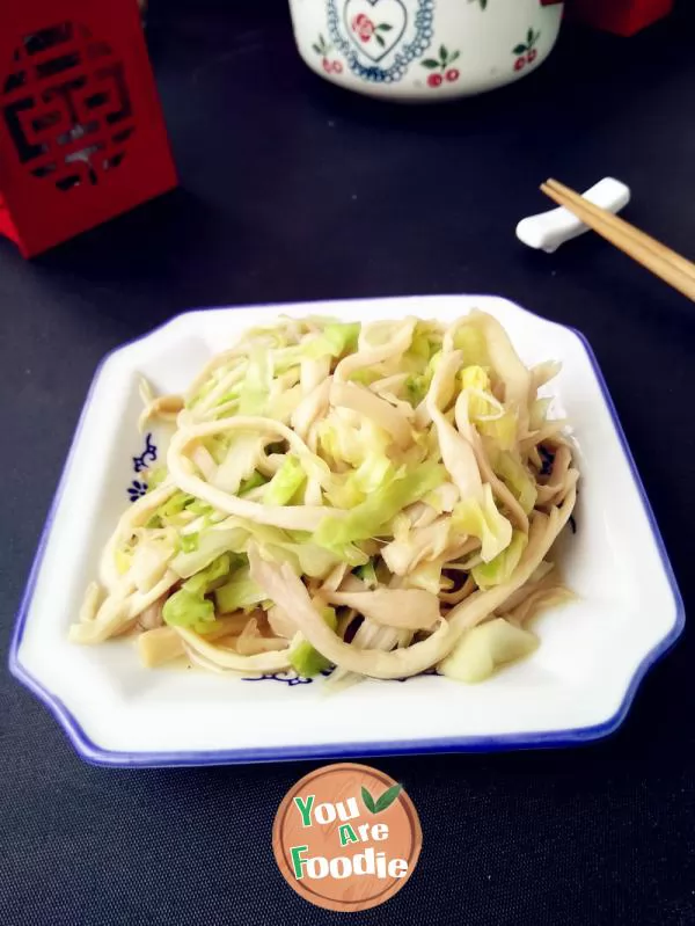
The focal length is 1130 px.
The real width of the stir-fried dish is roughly 14.6 centimeters.
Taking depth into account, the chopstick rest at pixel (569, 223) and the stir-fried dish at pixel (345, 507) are 23.3 centimeters apart.
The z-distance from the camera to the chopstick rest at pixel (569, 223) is 49.4 centimeters.
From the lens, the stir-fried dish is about 31.8 centimeters away.
